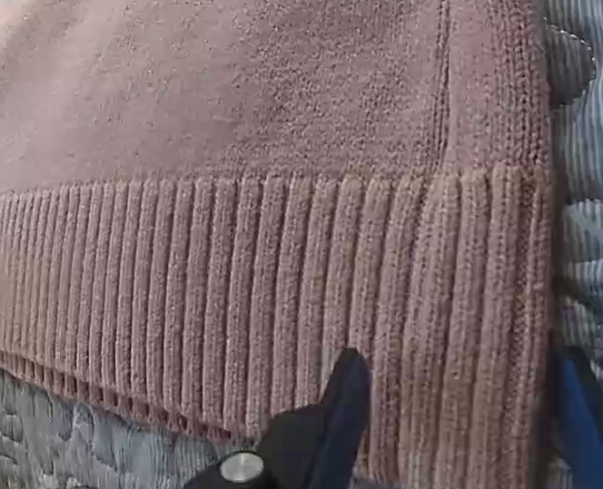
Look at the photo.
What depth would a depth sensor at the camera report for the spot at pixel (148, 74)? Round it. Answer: ~21cm
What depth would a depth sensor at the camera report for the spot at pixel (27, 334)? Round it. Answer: ~23cm
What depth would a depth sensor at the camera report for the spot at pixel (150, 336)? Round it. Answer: ~18cm
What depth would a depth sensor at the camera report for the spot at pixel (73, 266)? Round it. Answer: ~21cm
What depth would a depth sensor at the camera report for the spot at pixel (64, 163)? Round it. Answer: ~23cm
